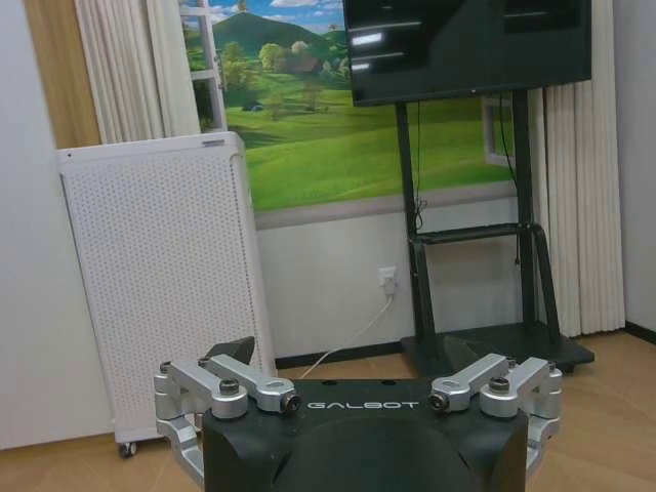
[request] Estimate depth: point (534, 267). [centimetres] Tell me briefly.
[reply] In camera coordinates, point (534, 267) has a depth of 184.9cm.
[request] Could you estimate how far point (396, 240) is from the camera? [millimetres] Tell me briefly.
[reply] Looking through the camera, point (396, 240) is about 1923mm away.
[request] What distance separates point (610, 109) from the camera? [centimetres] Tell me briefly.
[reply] Seen from the camera, point (610, 109) lies at a depth of 175.5cm.
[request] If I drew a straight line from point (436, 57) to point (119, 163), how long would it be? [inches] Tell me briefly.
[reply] distance from point (436, 57) to point (119, 163) is roughly 48.2in
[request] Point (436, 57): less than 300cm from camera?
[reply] yes
